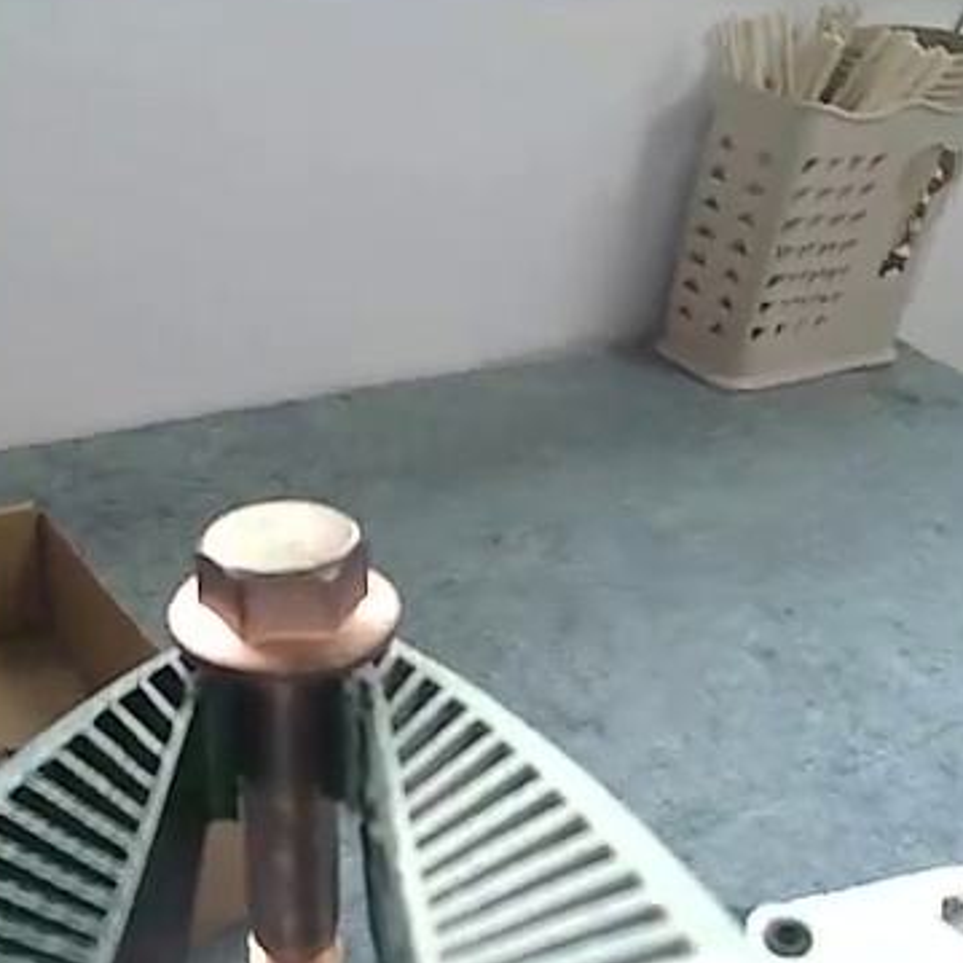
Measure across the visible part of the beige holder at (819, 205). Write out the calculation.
Real size ≈ 14.9 cm
Edge pixels: (789, 378), (844, 112)
Size in pixels = √((844 - 789)² + (378 - 112)²) = 272 px
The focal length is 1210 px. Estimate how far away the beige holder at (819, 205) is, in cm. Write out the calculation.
Distance = focal length · real size / size in pixels = 1210 · 14.9 / 272 = 66.3 cm
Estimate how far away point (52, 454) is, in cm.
54.4
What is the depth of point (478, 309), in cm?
64.2
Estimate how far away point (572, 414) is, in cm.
62.6
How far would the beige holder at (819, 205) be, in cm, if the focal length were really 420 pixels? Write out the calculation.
Distance = focal length · real size / size in pixels = 420 · 14.9 / 272 = 23.0 cm
